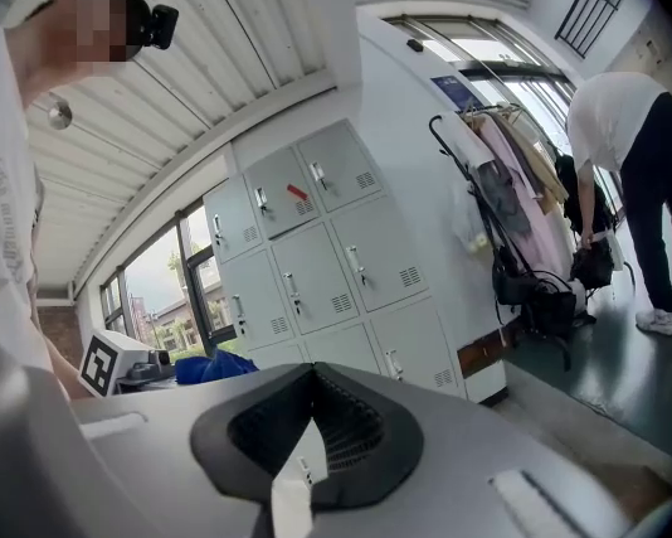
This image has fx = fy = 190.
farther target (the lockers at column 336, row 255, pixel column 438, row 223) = Pixel column 438, row 223.
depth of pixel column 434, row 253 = 109.3 cm.
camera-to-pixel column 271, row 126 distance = 138.6 cm.
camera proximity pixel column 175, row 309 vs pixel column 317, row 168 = Pixel column 317, row 168.
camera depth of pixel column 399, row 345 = 72.3 cm.
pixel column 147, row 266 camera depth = 181.2 cm.
